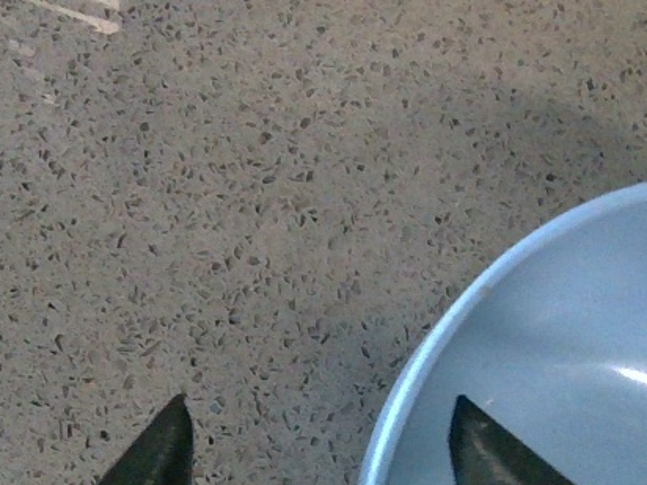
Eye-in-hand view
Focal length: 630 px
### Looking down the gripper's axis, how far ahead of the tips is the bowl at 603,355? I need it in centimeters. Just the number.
3.4

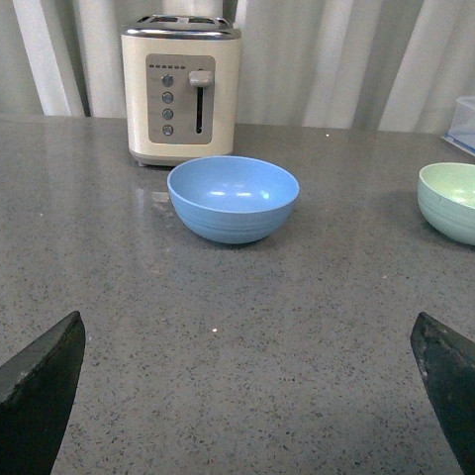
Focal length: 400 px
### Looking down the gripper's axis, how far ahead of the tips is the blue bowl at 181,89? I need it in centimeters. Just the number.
44.7

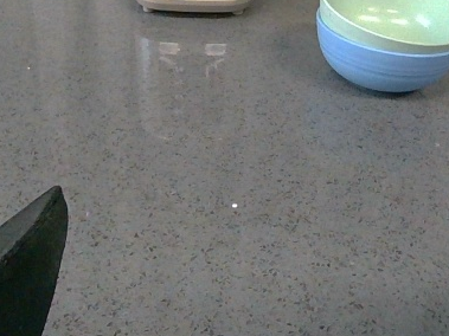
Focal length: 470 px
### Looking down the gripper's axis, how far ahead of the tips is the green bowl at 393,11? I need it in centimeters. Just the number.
39.1

